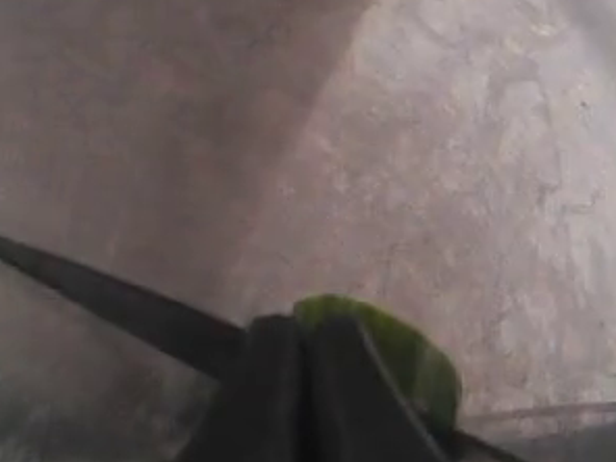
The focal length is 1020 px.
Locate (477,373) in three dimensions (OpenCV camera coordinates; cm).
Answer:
(2.6, 2.2, 16.2)

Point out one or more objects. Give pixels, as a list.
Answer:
- vegetable (381,346)

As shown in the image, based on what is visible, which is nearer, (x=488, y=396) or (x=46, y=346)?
(x=46, y=346)

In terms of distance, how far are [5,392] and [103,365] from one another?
0.013 metres

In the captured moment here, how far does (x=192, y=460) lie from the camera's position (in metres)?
0.088

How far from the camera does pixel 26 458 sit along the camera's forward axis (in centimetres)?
13.6

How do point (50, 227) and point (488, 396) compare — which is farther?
point (488, 396)

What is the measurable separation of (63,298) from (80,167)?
0.018 meters

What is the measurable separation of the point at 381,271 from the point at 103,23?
0.057m

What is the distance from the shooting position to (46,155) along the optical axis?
0.143m

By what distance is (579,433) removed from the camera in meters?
0.167

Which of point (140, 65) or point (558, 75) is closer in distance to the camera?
point (140, 65)

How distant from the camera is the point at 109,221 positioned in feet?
0.475

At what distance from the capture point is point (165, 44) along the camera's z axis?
15.1 centimetres

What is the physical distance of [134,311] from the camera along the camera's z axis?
0.144 meters

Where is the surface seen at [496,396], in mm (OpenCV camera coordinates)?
(29, 25, 163)

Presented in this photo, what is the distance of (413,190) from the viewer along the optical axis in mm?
163

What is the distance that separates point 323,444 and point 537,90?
0.330 feet
